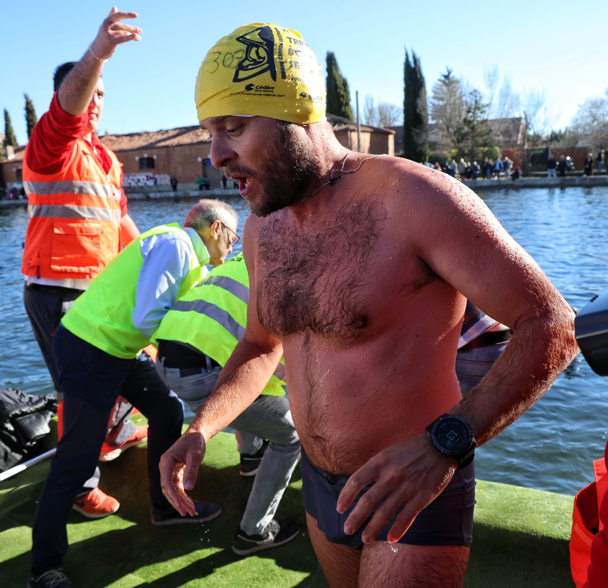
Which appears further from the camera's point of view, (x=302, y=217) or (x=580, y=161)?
(x=580, y=161)

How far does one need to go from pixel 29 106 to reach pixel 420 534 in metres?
65.4

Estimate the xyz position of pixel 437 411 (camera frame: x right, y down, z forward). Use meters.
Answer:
(0.42, 0.37, 1.86)

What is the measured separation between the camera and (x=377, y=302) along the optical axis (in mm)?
1783

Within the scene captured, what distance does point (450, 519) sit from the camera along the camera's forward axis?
183 centimetres

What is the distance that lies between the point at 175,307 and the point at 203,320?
0.24 m

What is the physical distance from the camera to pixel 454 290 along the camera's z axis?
1.82 m

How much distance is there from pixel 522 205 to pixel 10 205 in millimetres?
39368

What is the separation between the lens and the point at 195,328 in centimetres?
333

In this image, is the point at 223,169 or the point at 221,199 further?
the point at 221,199

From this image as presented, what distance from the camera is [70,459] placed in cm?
324

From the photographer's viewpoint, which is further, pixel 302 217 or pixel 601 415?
pixel 601 415

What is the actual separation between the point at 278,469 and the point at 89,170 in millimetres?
2453

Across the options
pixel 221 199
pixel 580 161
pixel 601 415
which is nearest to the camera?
pixel 601 415

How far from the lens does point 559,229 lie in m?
19.6

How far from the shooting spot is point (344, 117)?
186 feet

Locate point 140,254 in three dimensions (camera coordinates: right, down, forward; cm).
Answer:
(-98, -24, 351)

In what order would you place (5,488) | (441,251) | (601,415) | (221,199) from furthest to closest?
(221,199) → (601,415) → (5,488) → (441,251)

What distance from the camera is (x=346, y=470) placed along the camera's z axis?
196 centimetres

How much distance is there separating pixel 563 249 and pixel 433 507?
16.4 meters

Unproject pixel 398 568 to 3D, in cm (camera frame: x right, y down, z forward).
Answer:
(28, 82, 175)

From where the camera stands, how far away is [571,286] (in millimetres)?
12484

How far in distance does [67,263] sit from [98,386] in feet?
3.71
